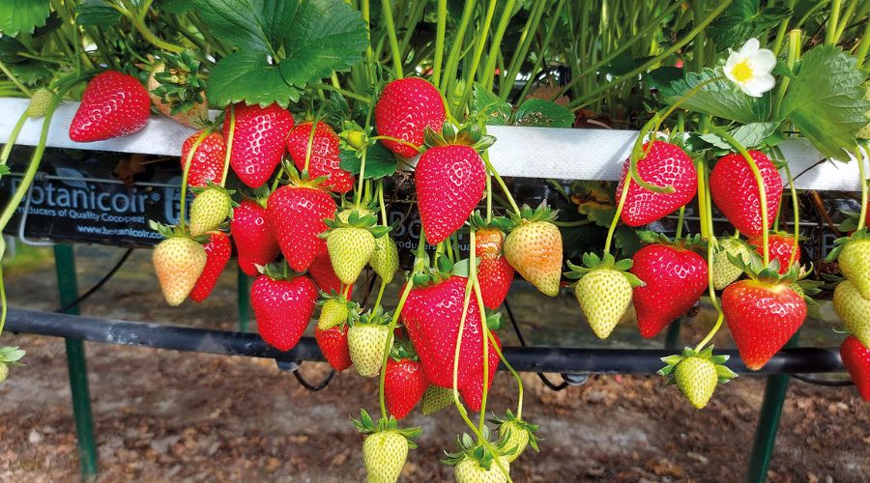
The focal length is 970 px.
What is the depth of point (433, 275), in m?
0.46
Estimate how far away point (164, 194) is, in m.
0.65
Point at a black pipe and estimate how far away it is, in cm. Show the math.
Position in the image: (307, 350)
Opposite edges: (6, 326), (841, 367)
Size in the image = √((841 - 6)² + (367 - 326)²) = 836 px
Actual size ≈ 52.4 cm
Distance from the camera = focal length · actual size / size in the image = 970 · 52.4 / 836 = 60.8 cm
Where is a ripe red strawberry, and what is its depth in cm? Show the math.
Position in the image: (443, 334)
Opposite edges: (425, 286), (479, 409)
Size in the image = √((479 - 425)² + (409 - 286)²) = 134 px
Actual size ≈ 6.4 cm
Distance from the camera = focal length · actual size / size in the image = 970 · 6.4 / 134 = 46.3 cm
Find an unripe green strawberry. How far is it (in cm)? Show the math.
Position in the image: (603, 298)
Opposite edges: (602, 338), (604, 269)
Size in the image = √((604 - 602)² + (338 - 269)²) = 69 px
Actual size ≈ 3.3 cm
Distance from the camera = focal length · actual size / size in the image = 970 · 3.3 / 69 = 46.4 cm
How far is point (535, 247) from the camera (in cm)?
45.2
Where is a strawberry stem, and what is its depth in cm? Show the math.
Position in the image: (394, 320)
Opposite edges: (381, 414), (421, 229)
Size in the image = √((421 - 381)² + (414 - 229)²) = 189 px
Actual size ≈ 9.3 cm
Distance from the camera = focal length · actual size / size in the image = 970 · 9.3 / 189 = 47.7 cm
